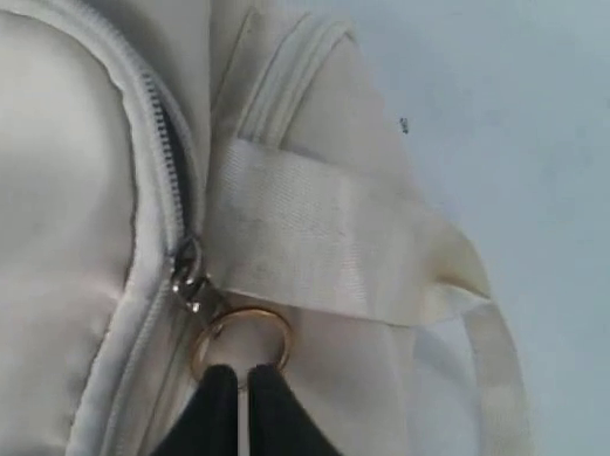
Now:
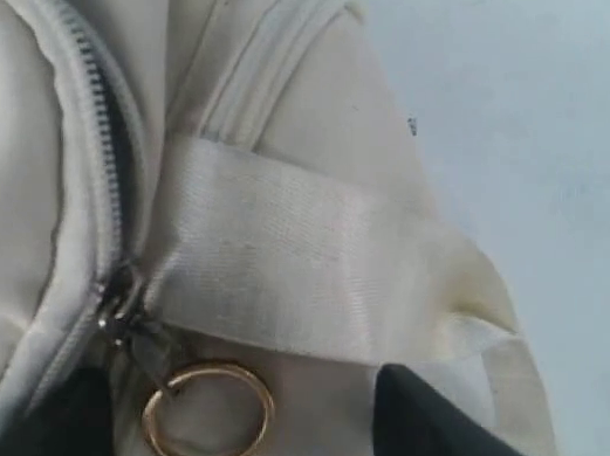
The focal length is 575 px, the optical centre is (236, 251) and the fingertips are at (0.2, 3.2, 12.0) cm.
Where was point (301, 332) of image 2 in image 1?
[313, 293]
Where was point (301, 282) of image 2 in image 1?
[314, 251]
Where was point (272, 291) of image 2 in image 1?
[292, 258]
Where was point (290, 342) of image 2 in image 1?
[305, 300]
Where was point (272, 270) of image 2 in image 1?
[292, 242]
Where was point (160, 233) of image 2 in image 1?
[210, 215]
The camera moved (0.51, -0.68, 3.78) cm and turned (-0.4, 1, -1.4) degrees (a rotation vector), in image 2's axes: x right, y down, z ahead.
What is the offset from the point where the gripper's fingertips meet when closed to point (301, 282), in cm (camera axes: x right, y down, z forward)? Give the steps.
In image 1: (314, 251)
Lens distortion: small
Corrected for the turn = (314, 251) rotated by (0.4, -1, 1.4) degrees = (304, 249)
Parallax in y = 249 - 282 = -33 px
Pixels from centre = 249 - 251 = -2 px
Depth = (focal length * move down - pixels from centre * move ahead) / parallax = (575 * (-0.68) - (-2) * 3.78) / (-33) = (-391 - (-7.56)) / (-33) = -383.44 / (-33) = 11.6 cm
Right of the camera = (x - centre x) * depth / focal length = (301 - 236) * 11.6 / 575 = 1.3 cm
Down from the camera = (y - centre y) * depth / focal length = (282 - 251) * 11.6 / 575 = 0.6 cm
From the fingertips = (right, down, depth) - fingertips = (1.3, 0.6, 11.6) - (0.2, 3.2, 12.0) = (1.1, -2.6, -0.4) cm
Between the fingers? no
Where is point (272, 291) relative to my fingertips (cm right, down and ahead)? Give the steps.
In image 1: (292, 258)
Lens distortion: small
Corrected for the turn = (292, 258) rotated by (0.4, -1, 1.4) degrees = (282, 255)
Parallax in y = 255 - 291 = -36 px
Pixels from centre = 255 - 251 = 4 px
Depth = (focal length * move down - pixels from centre * move ahead) / parallax = (575 * (-0.68) - 4 * 3.78) / (-36) = (-391 - 15.12) / (-36) = -406.12 / (-36) = 11.3 cm
Right of the camera = (x - centre x) * depth / focal length = (272 - 236) * 11.3 / 575 = 0.7 cm
Down from the camera = (y - centre y) * depth / focal length = (291 - 251) * 11.3 / 575 = 0.8 cm
From the fingertips = (right, down, depth) - fingertips = (0.7, 0.8, 11.3) - (0.2, 3.2, 12.0) = (0.5, -2.4, -0.7) cm
Between the fingers? no
